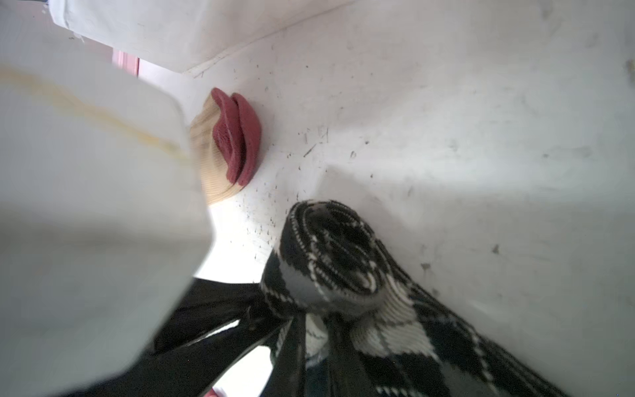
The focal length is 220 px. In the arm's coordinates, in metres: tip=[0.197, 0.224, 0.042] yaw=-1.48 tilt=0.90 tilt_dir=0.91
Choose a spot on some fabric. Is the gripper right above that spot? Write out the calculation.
Fabric: pixel (221, 166)
Spot straight below the gripper: (314, 322)
Error right in the picture ≈ -0.118 m
Error up in the picture ≈ 0.083 m
Picture right, in the arm's axes = (cos(yaw), sin(yaw)) = (cos(-1.48), sin(-1.48)) = (0.091, -0.996)
Picture up, in the arm's axes = (-sin(yaw), cos(yaw)) = (0.996, 0.091)
Move = error right · picture right + error up · picture up = -0.118 · (0.091, -0.996) + 0.083 · (0.996, 0.091) = (0.072, 0.125) m
Goal = tip + move = (0.197, 0.224) + (0.072, 0.125) = (0.269, 0.349) m
Length of the move = √(0.072² + 0.125²) = 0.144 m
Lined up (within 0.02 m)? 0.144 ≥ 0.02, so no
